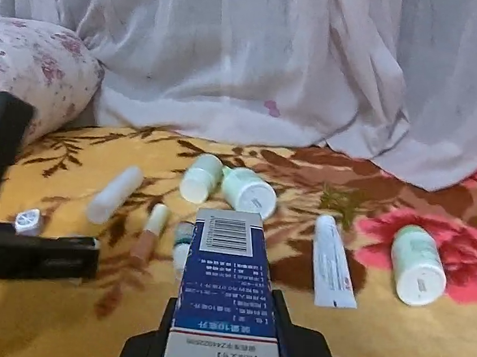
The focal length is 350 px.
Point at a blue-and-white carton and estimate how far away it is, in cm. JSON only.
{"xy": [223, 338], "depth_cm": 9.2}
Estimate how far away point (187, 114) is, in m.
0.648
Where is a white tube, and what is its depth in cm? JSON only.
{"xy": [330, 262], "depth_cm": 31.5}
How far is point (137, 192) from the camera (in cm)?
44.4
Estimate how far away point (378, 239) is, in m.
0.360
